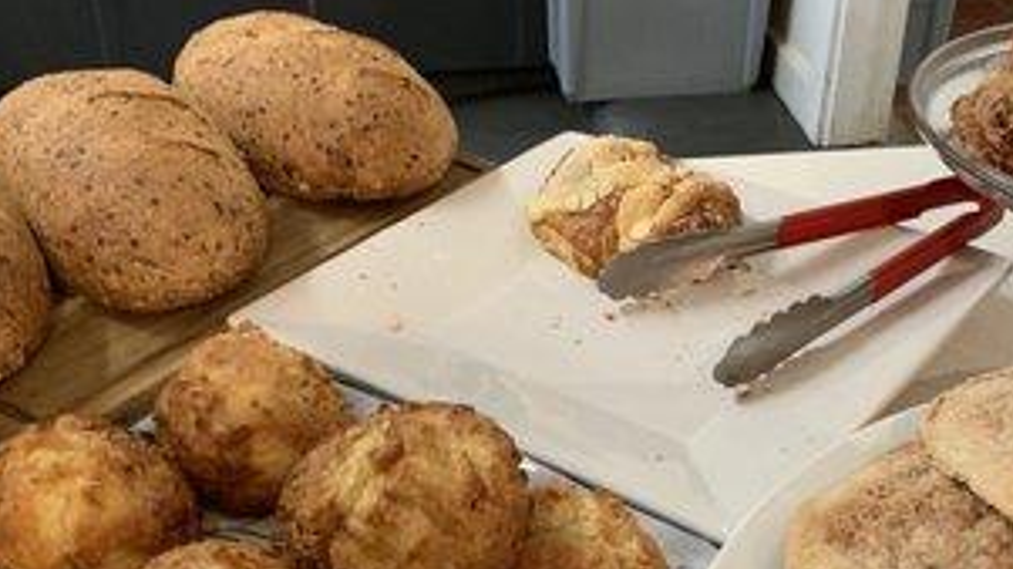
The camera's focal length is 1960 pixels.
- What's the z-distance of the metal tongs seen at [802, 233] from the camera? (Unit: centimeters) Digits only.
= 92
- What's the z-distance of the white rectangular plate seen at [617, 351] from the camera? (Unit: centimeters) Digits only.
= 88
